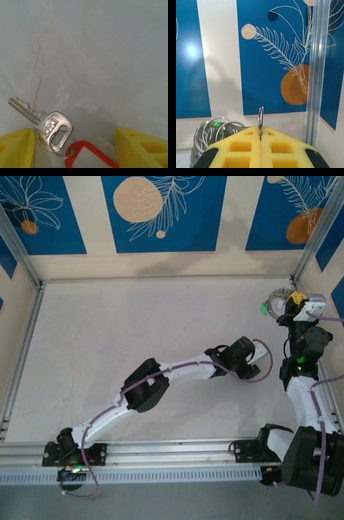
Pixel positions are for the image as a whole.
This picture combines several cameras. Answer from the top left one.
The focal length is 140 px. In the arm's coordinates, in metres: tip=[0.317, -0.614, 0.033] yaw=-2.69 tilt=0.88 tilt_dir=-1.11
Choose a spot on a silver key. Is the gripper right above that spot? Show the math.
Silver key: pixel (52, 129)
Going straight down, the gripper lands at: (74, 135)
Error right in the image ≈ -0.015 m
Error up in the image ≈ 0.004 m
Image right, in the arm's axes = (cos(yaw), sin(yaw)) = (cos(-2.69), sin(-2.69)) = (-0.900, -0.436)
Image up, in the arm's axes = (-sin(yaw), cos(yaw)) = (0.436, -0.900)
Move = error right × image right + error up × image up = -0.015 × (-0.900, -0.436) + 0.004 × (0.436, -0.900) = (0.015, 0.003) m
New position = tip + move = (0.317, -0.614) + (0.015, 0.003) = (0.332, -0.611) m
Length of the move = √(0.015² + 0.003²) = 0.015 m
Lined up (within 0.02 m)? 0.015 < 0.02, so yes
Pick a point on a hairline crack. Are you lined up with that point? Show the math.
Hairline crack: pixel (37, 58)
Going straight down, the gripper lands at: (74, 135)
Error right in the image ≈ -0.031 m
Error up in the image ≈ 0.063 m
Image right, in the arm's axes = (cos(yaw), sin(yaw)) = (cos(-2.69), sin(-2.69)) = (-0.900, -0.436)
Image up, in the arm's axes = (-sin(yaw), cos(yaw)) = (0.436, -0.900)
Move = error right × image right + error up × image up = -0.031 × (-0.900, -0.436) + 0.063 × (0.436, -0.900) = (0.055, -0.043) m
New position = tip + move = (0.317, -0.614) + (0.055, -0.043) = (0.372, -0.657) m
Length of the move = √(0.055² + (-0.043)²) = 0.070 m
Lined up (within 0.02 m)? 0.070 ≥ 0.02, so no
